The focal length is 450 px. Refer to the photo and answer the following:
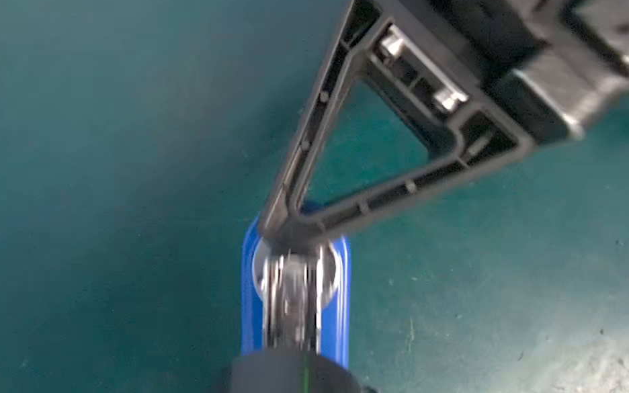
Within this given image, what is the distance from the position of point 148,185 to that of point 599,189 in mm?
241

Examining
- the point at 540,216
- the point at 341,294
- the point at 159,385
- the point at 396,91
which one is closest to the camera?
the point at 396,91

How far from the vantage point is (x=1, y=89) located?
9.80 inches

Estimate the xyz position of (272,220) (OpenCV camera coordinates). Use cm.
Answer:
(-1.4, 0.7, 14.5)

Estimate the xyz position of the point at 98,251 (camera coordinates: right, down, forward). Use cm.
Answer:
(-11.5, 2.7, 23.6)

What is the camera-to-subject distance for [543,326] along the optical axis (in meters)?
0.239

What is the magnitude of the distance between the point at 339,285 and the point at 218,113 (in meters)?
0.136

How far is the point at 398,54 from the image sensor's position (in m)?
0.126

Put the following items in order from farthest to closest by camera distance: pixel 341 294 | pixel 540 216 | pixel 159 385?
pixel 540 216 > pixel 159 385 > pixel 341 294

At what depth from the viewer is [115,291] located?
9.17 inches

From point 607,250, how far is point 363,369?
136 mm

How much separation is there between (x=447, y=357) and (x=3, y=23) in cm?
31.0

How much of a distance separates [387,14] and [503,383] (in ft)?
0.603

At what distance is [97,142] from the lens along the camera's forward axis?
0.245 metres

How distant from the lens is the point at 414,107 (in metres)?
0.131

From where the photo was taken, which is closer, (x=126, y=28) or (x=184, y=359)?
(x=184, y=359)

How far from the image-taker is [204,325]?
0.762 feet

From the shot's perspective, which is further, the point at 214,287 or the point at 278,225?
the point at 214,287

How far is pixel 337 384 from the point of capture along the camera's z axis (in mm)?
84

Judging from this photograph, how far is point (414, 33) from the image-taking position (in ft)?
0.392

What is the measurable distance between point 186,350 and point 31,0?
220mm

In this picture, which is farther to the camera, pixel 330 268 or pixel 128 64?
pixel 128 64

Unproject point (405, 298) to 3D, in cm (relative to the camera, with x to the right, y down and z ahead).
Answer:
(4.4, 4.6, 23.9)
